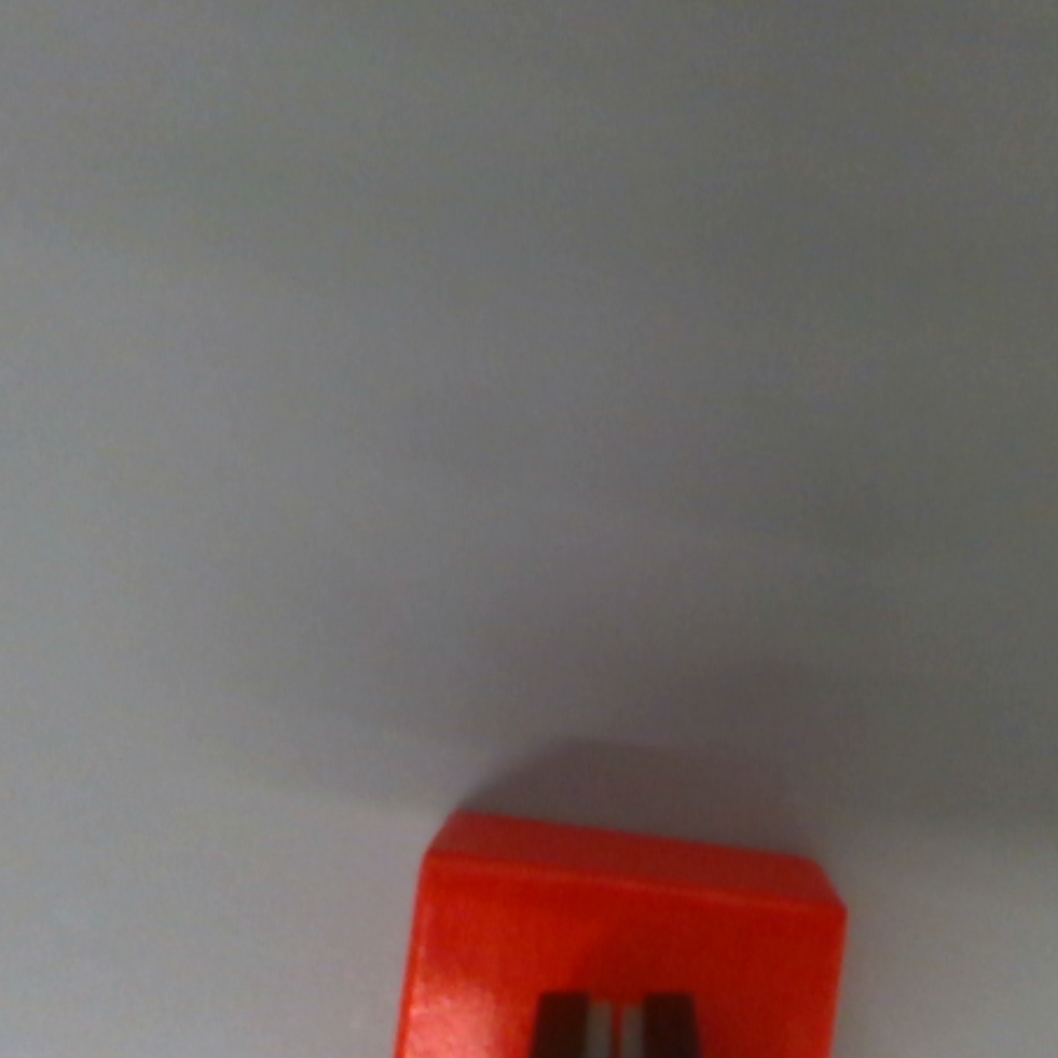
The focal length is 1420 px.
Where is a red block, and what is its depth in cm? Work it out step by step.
Location: (623, 951)
Opposite edges: (411, 954), (833, 1008)
Size in the image = sqrt((833 - 411)^2 + (1008 - 954)^2) = 425 px
Real size: about 4.3 cm
Distance from the camera = focal length * real size / size in the image = 1420 * 4.3 / 425 = 14.4 cm
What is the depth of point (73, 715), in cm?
16.3
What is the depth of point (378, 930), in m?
0.164
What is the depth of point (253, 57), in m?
0.161
